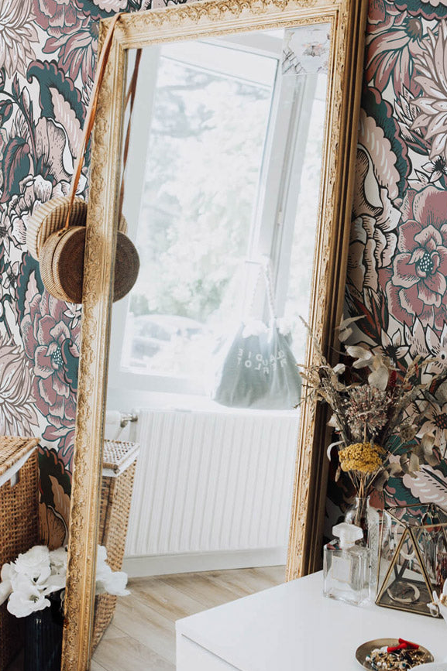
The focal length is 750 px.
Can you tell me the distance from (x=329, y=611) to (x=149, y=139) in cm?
114

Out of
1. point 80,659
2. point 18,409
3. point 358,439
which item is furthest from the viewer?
point 18,409

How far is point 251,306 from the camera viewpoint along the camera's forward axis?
5.31 feet

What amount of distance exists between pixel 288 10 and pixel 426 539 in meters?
1.07

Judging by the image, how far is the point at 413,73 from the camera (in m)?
1.43

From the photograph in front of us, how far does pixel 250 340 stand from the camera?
1615 millimetres

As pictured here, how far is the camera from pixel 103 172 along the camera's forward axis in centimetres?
194

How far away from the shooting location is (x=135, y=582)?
1.85 meters

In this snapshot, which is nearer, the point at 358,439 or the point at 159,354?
the point at 358,439

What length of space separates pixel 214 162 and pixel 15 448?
107cm

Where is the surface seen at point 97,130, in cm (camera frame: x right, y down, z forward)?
(-33, -54, 196)

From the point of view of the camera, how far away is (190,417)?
1720mm

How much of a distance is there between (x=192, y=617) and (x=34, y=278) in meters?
1.35

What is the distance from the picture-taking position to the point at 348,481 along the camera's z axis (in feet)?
5.21

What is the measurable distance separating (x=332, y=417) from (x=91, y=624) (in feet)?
3.23

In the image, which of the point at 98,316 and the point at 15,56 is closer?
the point at 98,316

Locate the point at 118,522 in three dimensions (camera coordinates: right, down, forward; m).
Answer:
(-0.26, 0.47, 1.89)

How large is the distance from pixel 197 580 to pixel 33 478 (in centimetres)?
76

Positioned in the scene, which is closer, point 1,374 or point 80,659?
point 80,659

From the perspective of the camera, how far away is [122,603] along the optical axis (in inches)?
74.2

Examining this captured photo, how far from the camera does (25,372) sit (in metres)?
2.38

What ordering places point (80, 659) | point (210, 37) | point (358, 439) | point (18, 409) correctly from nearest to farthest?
point (358, 439)
point (210, 37)
point (80, 659)
point (18, 409)

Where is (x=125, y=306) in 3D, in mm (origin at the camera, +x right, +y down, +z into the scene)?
(-244, -72, 1884)
